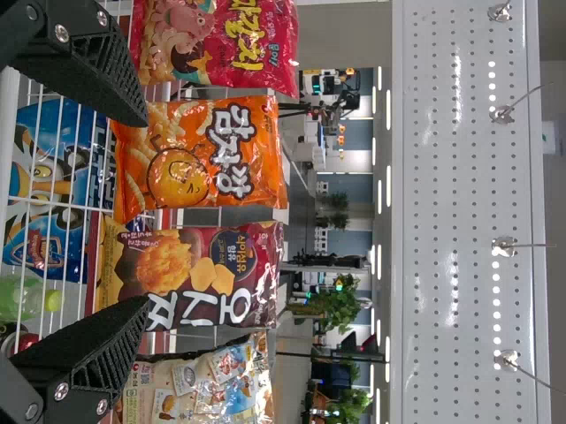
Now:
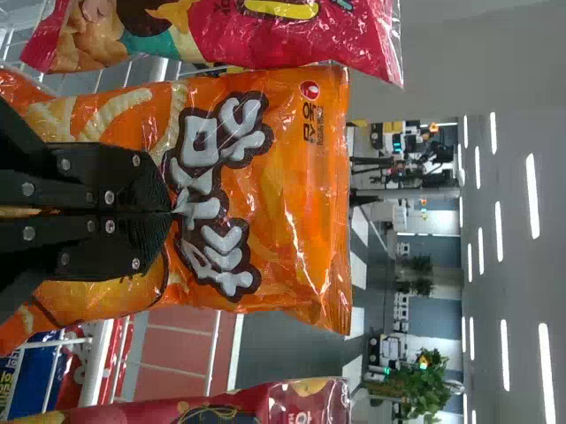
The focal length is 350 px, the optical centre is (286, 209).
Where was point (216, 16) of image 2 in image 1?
[219, 67]
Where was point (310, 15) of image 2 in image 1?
[260, 68]
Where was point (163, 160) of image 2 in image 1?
[206, 130]
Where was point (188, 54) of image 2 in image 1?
[204, 82]
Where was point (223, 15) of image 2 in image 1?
[222, 67]
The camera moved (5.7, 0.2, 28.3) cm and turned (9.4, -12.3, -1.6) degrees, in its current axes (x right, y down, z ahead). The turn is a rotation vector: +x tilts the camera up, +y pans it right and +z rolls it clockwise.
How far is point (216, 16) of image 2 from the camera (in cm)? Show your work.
Same point in image 1: (219, 67)
Lens distortion: small
Corrected for the turn = (219, 67) rotated by (-9.4, 12.3, 1.6) degrees = (299, 131)
Disparity in y = 131 - 16 = 115 px
Pixels from centre = 131 - 209 = -78 px
Depth = (focal length * move down - pixels from centre * move ahead) / disparity = (350 * 0.2 - (-78) * 28.3) / 115 = (70 - (-2207.4)) / 115 = 2277.4 / 115 = 19.8 cm
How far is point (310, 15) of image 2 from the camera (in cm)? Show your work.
Same point in image 1: (260, 68)
Lens distortion: small
Corrected for the turn = (260, 68) rotated by (-9.4, 12.3, 1.6) degrees = (338, 131)
Disparity in y = 131 - 15 = 116 px
Pixels from centre = 131 - 209 = -78 px
Depth = (focal length * move down - pixels from centre * move ahead) / disparity = (350 * 0.2 - (-78) * 28.3) / 116 = (70 - (-2207.4)) / 116 = 2277.4 / 116 = 19.6 cm
